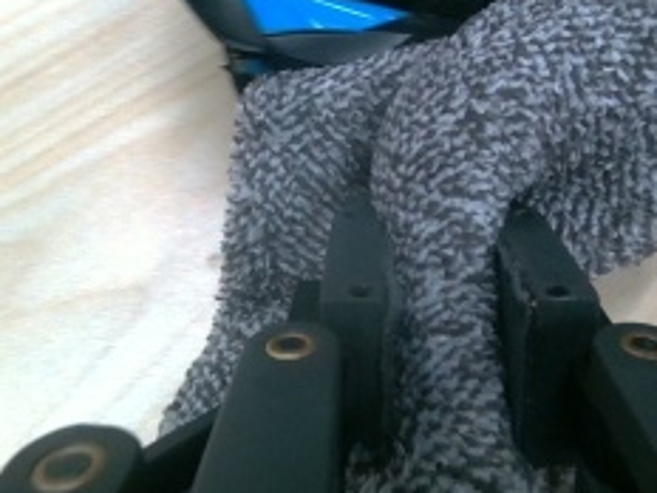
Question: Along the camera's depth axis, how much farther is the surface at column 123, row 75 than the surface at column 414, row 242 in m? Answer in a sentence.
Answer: That's about 0.059 m.

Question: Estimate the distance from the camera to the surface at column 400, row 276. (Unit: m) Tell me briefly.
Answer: Depth: 0.076 m.

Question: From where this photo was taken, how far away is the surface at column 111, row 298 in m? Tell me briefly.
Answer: About 0.121 m from the camera.

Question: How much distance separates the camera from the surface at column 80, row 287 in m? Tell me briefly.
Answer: 0.121 m from the camera.

